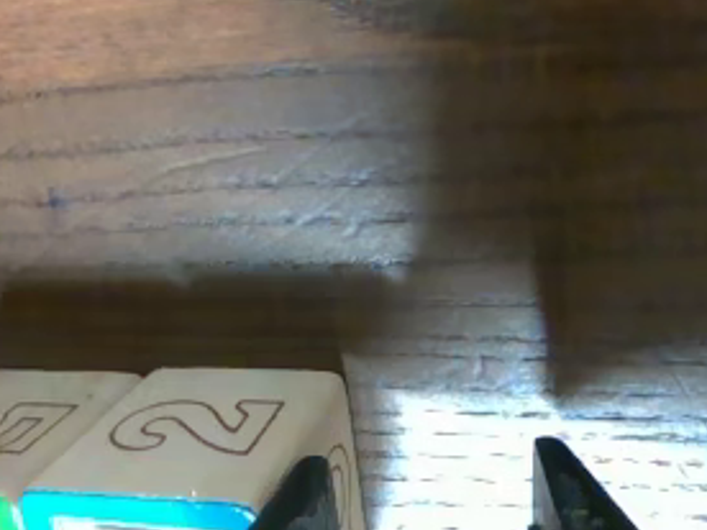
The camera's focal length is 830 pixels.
Q1. Judging from the image, how far is pixel <457, 290> from pixel <24, 252> in meters?
A1. 0.064 m

Q2. How do pixel <418, 57> and pixel <195, 321> compare, which is closer to the camera?
A2. pixel <418, 57>

Q3. What is the direct line distance between pixel <65, 308> and pixel <195, 321> in meters?
A3. 0.021 m

Q4. which one closer to camera, pixel <365, 134> or pixel <24, 252>?
A4. pixel <365, 134>

Q5. In this picture, how far from the camera is pixel <618, 11> in meters?
A5. 0.089 m

Q6. Measure pixel <418, 57> to pixel <365, 134>, straight line. I need it in meters.
A6. 0.012 m

